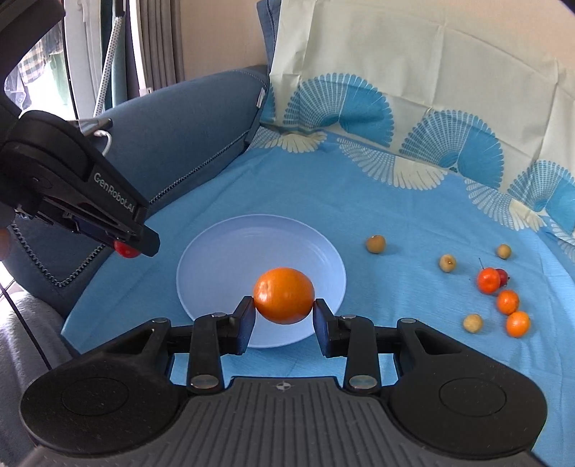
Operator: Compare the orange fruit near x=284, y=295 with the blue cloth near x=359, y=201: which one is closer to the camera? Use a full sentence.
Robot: In the comparison between the orange fruit near x=284, y=295 and the blue cloth near x=359, y=201, the closer to the camera is the orange fruit.
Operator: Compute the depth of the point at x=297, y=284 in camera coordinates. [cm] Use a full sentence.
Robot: The point at x=297, y=284 has a depth from the camera of 13 cm.
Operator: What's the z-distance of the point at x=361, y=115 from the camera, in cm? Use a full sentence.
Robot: The distance between the lens and the point at x=361, y=115 is 54 cm.
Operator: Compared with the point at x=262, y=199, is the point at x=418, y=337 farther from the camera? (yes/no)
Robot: no
